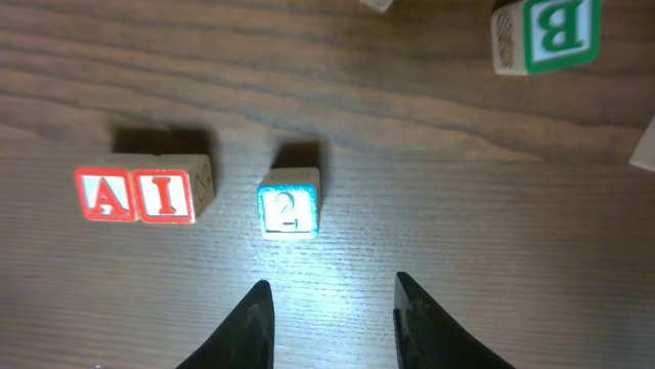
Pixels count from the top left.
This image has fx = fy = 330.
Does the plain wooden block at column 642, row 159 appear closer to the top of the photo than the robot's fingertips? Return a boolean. True.
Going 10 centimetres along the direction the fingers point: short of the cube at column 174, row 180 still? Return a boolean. False
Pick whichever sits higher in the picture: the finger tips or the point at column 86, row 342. The finger tips are higher in the picture.
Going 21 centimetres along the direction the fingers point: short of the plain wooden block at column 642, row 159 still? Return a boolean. False
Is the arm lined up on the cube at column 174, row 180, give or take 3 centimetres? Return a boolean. False
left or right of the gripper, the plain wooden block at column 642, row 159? Pretty sure it's right.
